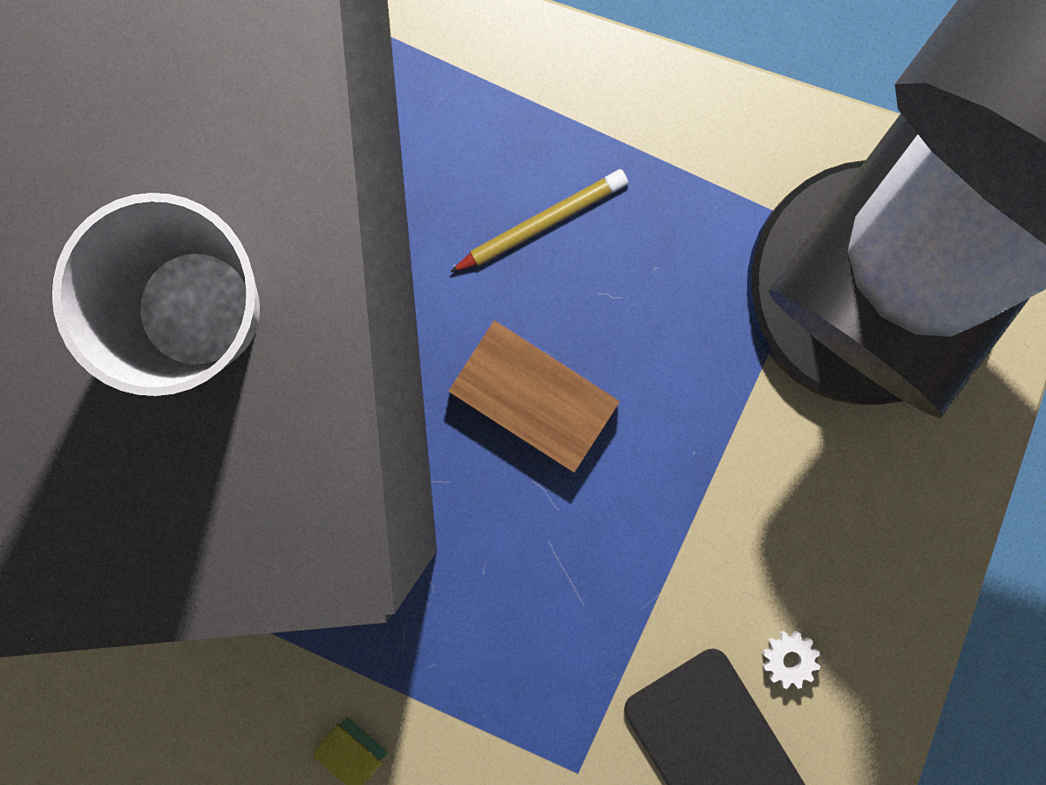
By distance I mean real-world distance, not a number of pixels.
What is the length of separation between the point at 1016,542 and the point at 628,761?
81.7cm

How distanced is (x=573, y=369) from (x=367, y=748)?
0.826 ft

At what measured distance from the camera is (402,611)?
138.7cm

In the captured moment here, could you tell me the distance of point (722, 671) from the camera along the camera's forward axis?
4.523 ft

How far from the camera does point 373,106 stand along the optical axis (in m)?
1.118

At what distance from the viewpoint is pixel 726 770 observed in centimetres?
137.8

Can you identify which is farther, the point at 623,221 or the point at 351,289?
the point at 623,221

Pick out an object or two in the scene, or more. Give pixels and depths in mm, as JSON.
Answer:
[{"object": "cup", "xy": [154, 295], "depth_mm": 925}, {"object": "block", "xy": [533, 396], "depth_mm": 1361}]

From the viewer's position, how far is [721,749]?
1.378 metres

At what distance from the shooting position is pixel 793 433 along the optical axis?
4.556ft

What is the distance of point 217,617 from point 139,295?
0.129 meters

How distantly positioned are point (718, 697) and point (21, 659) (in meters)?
0.408

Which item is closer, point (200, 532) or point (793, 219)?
point (200, 532)

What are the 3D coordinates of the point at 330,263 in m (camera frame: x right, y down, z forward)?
(-0.075, -0.050, 0.930)

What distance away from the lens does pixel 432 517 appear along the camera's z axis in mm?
1369

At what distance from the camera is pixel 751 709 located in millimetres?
1378

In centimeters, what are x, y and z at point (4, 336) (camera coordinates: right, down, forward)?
(-20.3, -2.2, 92.9)

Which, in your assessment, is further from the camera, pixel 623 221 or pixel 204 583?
pixel 623 221
